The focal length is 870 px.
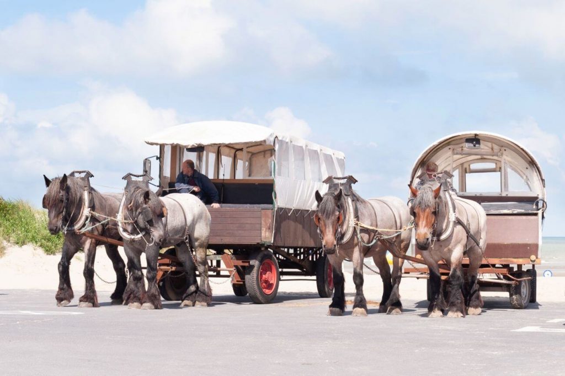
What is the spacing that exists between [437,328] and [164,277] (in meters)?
6.88

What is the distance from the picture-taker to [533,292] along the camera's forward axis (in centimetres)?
1582

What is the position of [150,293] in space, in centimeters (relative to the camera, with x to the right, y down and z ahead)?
(-209, 167, 1373)

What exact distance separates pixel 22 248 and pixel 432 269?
1825cm

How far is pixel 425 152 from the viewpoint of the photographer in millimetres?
15539

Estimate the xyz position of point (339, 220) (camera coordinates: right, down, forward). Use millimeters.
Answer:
(828, 477, 12664)

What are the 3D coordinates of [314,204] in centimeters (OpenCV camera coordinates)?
(66, 33, 1811)

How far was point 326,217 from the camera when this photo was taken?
12.6 m

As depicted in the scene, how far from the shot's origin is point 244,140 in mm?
15312

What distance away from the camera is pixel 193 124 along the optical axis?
1631cm

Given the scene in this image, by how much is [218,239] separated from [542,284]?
11553 mm

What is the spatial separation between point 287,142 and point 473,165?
3.69 metres

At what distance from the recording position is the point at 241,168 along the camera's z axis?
17391 mm

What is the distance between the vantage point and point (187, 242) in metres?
14.8

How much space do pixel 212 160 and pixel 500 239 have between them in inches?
228

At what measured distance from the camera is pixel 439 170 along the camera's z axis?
54.0 ft

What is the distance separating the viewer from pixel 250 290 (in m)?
15.5

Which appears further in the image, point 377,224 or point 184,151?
point 184,151

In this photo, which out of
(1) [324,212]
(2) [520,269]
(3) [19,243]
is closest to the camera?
(1) [324,212]

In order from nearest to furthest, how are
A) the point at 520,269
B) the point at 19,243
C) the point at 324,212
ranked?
the point at 324,212 → the point at 520,269 → the point at 19,243

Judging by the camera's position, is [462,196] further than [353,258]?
Yes

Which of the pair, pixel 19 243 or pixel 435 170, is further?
pixel 19 243

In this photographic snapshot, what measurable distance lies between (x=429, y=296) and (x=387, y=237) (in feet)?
7.82
